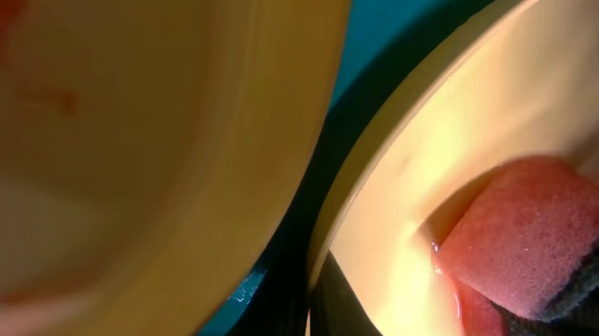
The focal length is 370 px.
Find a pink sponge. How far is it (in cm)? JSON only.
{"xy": [535, 246], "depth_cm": 10.5}
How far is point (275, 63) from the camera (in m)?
0.078
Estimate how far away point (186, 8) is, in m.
0.070
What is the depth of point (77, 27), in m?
0.066
